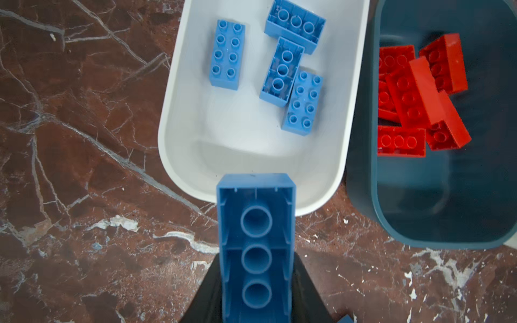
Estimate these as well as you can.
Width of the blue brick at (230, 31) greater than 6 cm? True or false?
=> False.
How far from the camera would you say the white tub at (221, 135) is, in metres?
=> 0.217 m.
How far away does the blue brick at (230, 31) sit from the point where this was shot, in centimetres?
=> 20.3 cm.
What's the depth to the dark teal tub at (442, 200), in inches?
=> 9.2 in.
